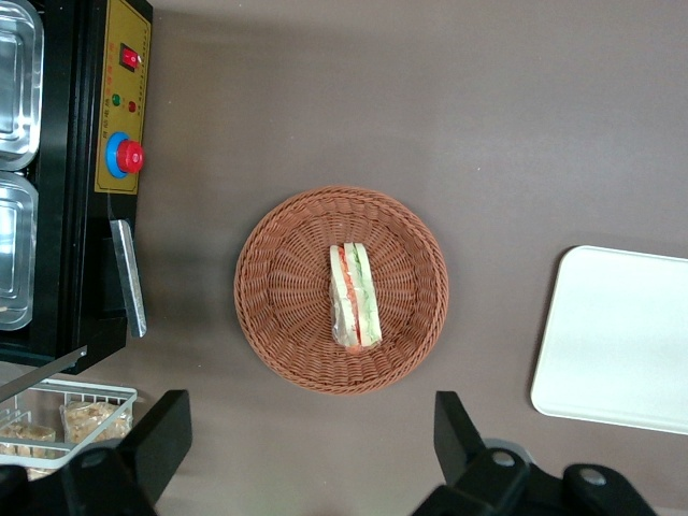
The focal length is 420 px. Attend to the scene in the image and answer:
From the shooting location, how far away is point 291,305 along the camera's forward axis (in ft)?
2.06

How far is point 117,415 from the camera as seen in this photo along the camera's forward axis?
61.3 cm

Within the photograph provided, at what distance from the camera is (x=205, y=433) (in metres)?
0.68

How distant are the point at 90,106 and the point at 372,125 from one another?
350 mm

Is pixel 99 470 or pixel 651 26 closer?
pixel 99 470

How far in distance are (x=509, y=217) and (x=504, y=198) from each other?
0.094 ft

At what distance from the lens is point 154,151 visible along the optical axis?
0.60 m

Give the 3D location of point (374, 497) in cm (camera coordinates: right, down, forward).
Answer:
(4.6, 38.6, 68.5)

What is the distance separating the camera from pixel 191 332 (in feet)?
2.13

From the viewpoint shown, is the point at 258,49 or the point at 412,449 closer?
the point at 258,49

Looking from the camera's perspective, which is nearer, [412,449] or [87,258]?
[87,258]

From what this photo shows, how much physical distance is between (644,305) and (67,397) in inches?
35.75

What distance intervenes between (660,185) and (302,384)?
580mm

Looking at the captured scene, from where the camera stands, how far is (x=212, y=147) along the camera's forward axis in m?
0.60

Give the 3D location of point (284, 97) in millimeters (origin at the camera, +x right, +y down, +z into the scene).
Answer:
(-88, -235, 586)

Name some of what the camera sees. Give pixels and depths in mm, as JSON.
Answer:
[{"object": "sandwich", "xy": [355, 296], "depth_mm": 555}]

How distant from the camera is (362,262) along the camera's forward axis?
57.5cm

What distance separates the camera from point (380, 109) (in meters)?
0.58
